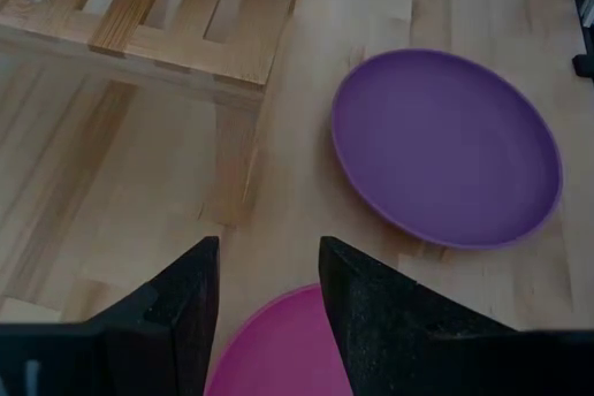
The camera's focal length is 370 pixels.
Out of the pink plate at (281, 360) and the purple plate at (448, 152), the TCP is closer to the pink plate.
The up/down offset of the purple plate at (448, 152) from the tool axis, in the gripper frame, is 25 mm down.
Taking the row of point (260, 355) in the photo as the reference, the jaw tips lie above it.
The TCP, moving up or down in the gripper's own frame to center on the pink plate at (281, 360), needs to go 141 mm down.
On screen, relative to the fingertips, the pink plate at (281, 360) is lower.
